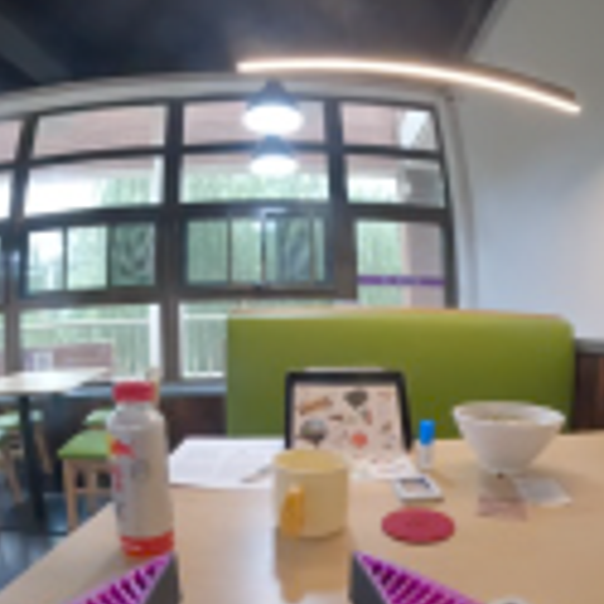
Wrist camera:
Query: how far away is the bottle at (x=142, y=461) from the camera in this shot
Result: ~36.0 cm
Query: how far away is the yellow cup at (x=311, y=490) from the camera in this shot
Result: ~42.5 cm
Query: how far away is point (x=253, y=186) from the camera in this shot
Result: ~335.0 cm
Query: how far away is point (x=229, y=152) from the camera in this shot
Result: ~331.6 cm
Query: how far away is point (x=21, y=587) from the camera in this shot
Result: ~25.8 cm
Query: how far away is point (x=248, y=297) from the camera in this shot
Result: ~328.2 cm
